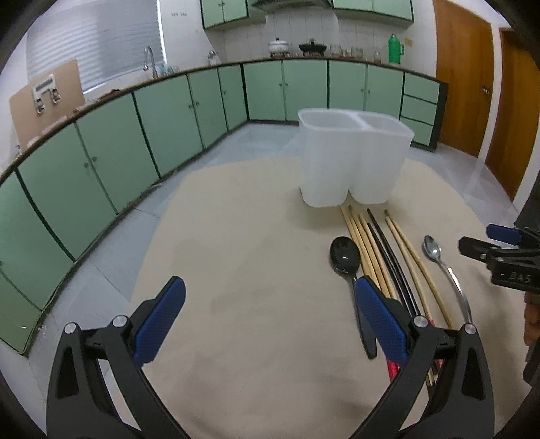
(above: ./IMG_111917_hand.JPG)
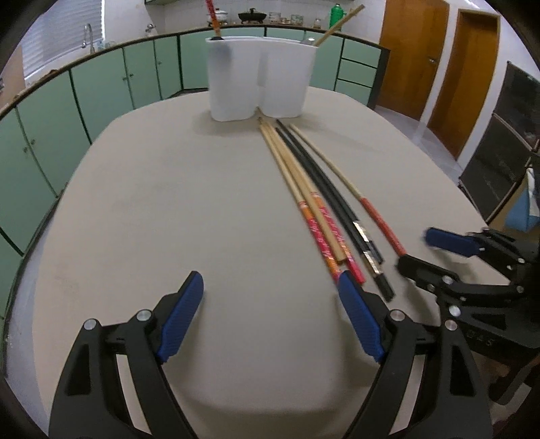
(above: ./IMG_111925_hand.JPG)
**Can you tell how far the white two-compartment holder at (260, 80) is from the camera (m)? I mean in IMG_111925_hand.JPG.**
0.233

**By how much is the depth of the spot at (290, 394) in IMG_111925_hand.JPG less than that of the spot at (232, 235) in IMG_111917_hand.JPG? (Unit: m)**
0.186

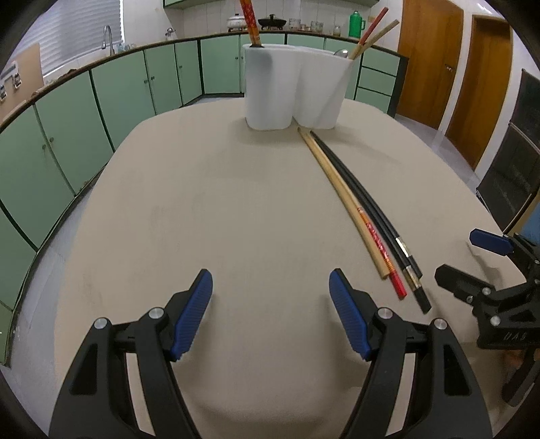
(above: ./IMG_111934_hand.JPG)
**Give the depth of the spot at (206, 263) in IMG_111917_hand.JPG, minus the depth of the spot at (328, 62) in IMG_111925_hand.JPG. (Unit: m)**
-1.256

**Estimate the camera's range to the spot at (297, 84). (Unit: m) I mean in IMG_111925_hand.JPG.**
0.246

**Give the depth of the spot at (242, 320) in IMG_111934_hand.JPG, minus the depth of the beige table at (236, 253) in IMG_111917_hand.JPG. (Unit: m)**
-0.131

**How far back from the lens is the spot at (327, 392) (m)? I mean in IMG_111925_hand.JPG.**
0.086

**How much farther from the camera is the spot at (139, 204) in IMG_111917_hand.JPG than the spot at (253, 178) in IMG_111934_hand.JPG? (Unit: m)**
1.041

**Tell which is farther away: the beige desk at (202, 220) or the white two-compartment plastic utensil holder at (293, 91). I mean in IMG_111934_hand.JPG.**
white two-compartment plastic utensil holder

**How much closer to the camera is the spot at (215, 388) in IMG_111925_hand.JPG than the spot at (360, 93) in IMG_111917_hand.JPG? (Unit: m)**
1.480

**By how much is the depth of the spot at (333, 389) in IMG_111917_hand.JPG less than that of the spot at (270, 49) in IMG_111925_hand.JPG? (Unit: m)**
0.063

